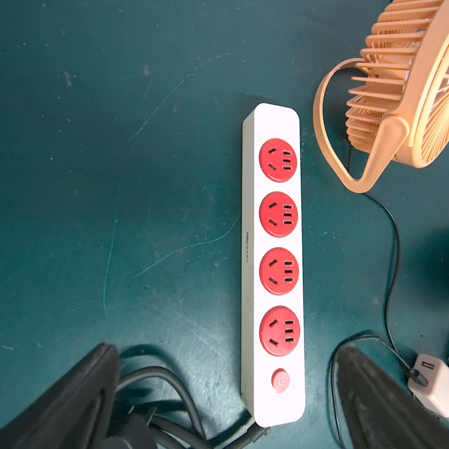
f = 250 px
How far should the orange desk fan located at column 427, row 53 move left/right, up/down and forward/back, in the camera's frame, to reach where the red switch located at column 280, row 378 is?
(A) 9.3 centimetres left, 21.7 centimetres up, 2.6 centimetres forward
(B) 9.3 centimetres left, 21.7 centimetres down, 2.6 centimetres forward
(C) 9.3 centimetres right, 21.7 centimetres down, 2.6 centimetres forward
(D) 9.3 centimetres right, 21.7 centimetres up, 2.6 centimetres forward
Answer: B
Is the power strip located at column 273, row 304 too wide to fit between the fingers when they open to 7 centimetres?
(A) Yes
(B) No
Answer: B
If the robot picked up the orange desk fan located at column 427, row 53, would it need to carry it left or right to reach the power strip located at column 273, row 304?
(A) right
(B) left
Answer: B
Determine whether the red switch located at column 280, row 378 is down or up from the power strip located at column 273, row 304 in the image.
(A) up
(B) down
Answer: B
